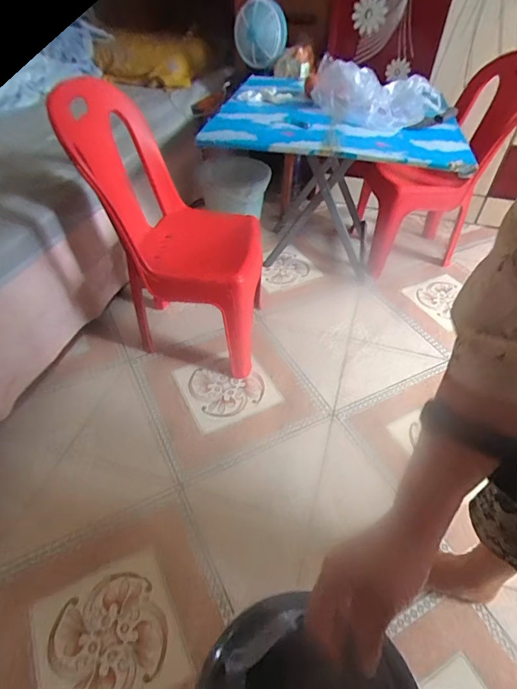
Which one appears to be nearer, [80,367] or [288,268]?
[80,367]

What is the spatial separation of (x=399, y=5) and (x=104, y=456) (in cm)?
176.3

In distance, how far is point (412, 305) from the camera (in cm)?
142.6

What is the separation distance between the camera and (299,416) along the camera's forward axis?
3.491 ft

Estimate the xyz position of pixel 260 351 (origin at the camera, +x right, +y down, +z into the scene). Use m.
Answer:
(0.007, 0.023, 1.230)

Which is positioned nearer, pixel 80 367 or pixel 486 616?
pixel 486 616

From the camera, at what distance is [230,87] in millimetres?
1905

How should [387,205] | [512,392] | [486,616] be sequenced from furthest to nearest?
[387,205], [486,616], [512,392]

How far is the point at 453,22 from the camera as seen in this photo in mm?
1429

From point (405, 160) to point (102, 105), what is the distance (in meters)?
0.736

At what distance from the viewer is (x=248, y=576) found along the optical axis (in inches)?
31.18

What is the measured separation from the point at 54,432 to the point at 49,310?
0.320 m

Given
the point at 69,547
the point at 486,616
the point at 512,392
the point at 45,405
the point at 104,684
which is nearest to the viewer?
the point at 512,392

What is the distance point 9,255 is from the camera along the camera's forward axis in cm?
93.2

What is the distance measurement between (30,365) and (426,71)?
1697 millimetres

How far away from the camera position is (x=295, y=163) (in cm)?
173.4

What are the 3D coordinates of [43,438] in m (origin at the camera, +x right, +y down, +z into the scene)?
(-0.541, 0.236, 1.015)

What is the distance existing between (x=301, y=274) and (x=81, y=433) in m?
0.904

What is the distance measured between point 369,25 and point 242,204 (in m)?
0.786

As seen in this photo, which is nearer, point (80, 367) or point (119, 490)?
point (119, 490)

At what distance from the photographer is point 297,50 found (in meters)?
1.597

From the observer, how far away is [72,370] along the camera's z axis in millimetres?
1141

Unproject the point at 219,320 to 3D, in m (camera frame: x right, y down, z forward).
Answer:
(-0.133, -0.080, 1.363)
